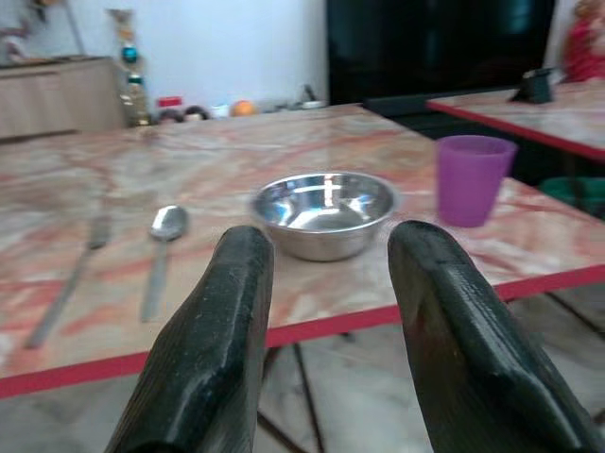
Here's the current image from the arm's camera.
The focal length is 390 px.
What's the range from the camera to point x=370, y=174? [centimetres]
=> 56.6
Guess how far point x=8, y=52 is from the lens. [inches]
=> 46.4
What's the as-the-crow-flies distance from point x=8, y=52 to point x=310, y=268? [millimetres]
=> 1374
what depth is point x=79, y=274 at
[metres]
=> 0.369
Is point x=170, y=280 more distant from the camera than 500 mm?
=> No
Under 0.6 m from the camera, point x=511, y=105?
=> No
